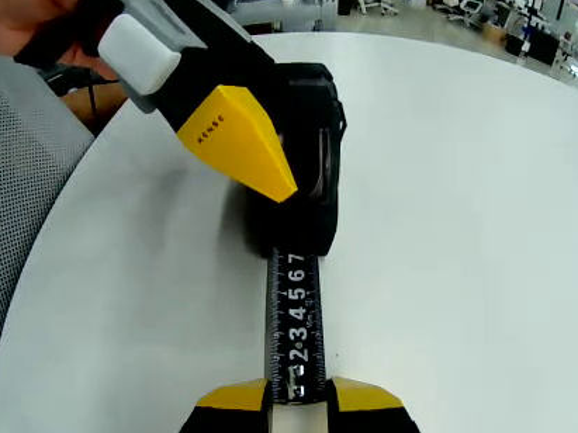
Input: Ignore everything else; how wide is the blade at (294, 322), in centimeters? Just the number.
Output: 2.2
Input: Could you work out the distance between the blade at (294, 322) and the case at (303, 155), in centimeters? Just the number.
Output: 7.1
